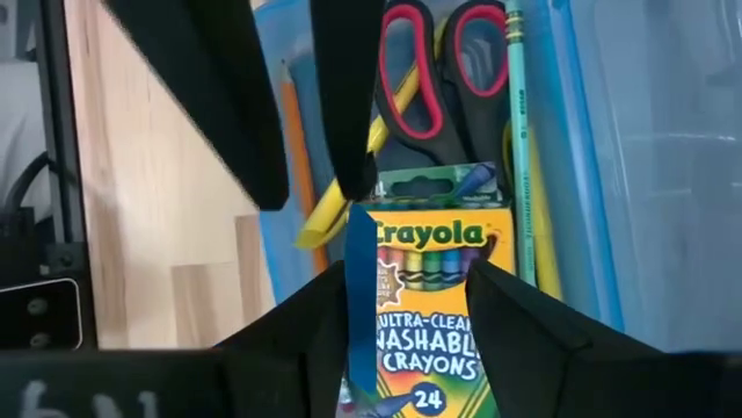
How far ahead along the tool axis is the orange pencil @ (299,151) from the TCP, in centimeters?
10.4 centimeters.
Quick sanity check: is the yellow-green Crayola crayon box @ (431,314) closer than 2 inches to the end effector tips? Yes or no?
No.
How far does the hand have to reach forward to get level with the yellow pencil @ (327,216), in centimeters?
8.1 centimeters.
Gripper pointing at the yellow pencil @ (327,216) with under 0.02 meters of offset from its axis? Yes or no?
No.
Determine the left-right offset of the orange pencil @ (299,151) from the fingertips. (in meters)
Left by 0.051 meters.
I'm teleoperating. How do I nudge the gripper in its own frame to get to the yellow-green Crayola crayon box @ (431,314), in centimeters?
Right by 1.4 centimeters, down by 4.3 centimeters and forward by 4.1 centimeters.
